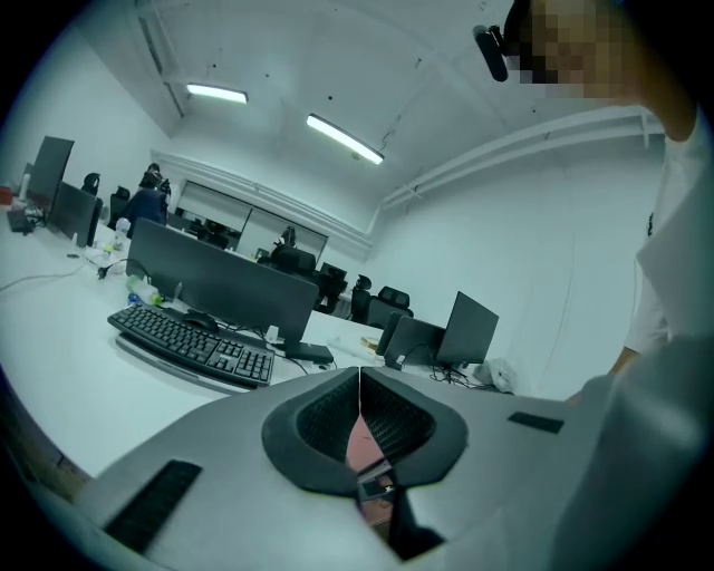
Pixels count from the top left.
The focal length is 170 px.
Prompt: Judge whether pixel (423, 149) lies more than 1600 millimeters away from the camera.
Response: Yes.

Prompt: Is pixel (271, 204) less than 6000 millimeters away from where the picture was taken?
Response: Yes.

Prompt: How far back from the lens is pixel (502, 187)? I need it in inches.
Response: Pixel (502, 187) has a depth from the camera of 55.7 inches.

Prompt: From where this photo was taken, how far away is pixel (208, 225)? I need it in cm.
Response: Pixel (208, 225) appears at a camera distance of 186.6 centimeters.

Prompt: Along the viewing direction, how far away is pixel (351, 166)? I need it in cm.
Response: Pixel (351, 166) has a depth from the camera of 299.7 centimeters.

